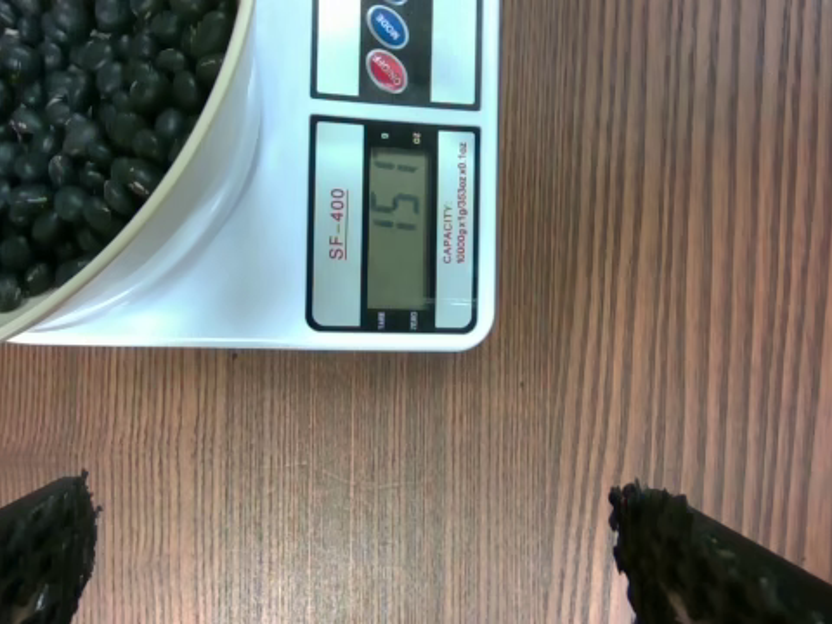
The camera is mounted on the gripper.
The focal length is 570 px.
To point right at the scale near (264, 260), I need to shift 3.2 centimetres to the left and 1.0 centimetres up.
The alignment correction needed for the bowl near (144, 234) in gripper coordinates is 3.9 centimetres to the left and 4.1 centimetres up.
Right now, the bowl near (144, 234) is 6.1 centimetres from the gripper tips.
